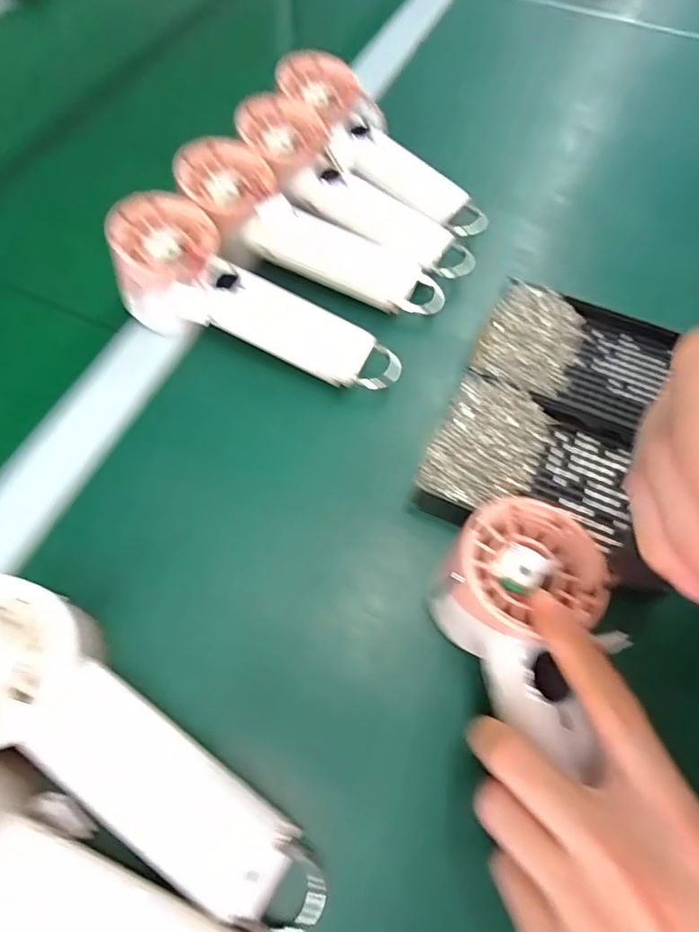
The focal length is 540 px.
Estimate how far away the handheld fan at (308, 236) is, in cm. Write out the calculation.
Edges: (185, 144), (427, 315)
Physical span ≈ 20.5 cm
Span in the image = √((427 − 185)² + (315 − 144)²) = 296 px
Distance = focal length × physical span / span in the image = 540 × 20.5 / 296 = 37.4 cm
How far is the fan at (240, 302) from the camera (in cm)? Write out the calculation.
Edges: (122, 199), (382, 389)
Physical span ≈ 21.4 cm
Span in the image = √((382 − 122)² + (389 − 199)²) = 322 px
Distance = focal length × physical span / span in the image = 540 × 21.4 / 322 = 35.9 cm
